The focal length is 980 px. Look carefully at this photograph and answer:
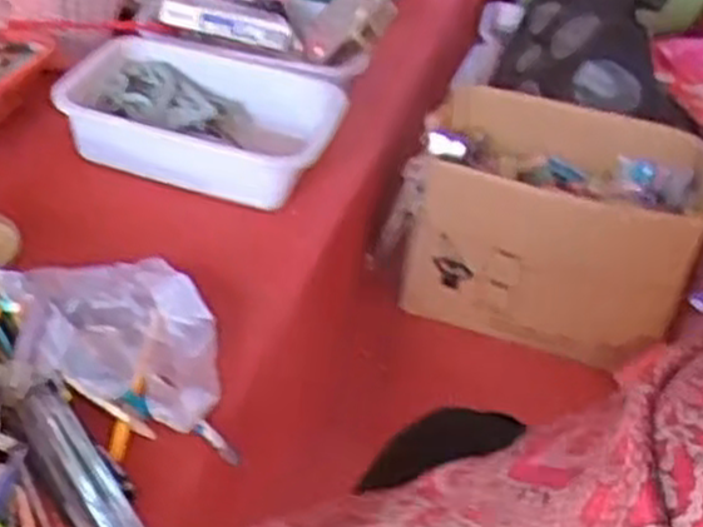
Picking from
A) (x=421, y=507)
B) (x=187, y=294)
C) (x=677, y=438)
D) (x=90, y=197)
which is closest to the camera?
(x=677, y=438)

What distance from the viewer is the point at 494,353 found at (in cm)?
121.5

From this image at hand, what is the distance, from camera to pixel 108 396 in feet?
2.390

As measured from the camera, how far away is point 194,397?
0.751 m

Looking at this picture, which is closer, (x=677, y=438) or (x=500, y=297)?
(x=677, y=438)

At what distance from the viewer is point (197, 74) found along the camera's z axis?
115.2 centimetres

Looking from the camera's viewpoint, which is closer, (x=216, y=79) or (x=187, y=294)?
(x=187, y=294)

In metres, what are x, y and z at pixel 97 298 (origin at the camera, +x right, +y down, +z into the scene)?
(-0.218, 0.030, 0.815)

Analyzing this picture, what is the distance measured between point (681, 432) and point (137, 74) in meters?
0.983

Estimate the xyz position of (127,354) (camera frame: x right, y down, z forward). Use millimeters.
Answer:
(-182, 74, 776)

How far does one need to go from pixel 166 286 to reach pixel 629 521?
2.174 ft

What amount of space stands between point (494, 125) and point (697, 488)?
107.0cm

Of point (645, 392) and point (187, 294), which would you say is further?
point (187, 294)

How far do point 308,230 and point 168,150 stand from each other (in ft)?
0.573

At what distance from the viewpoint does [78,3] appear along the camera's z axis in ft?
3.911

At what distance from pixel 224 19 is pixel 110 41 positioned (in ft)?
0.457

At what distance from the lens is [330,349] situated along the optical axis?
1100 millimetres

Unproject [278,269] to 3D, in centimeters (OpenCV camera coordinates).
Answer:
(-8.0, 0.7, 105.2)

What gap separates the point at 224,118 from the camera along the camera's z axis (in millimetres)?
1096

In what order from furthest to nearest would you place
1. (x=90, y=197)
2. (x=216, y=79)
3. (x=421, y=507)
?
1. (x=216, y=79)
2. (x=90, y=197)
3. (x=421, y=507)

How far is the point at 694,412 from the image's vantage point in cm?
22.2

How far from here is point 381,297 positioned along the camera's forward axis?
1.185 metres

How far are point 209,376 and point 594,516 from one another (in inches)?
23.08
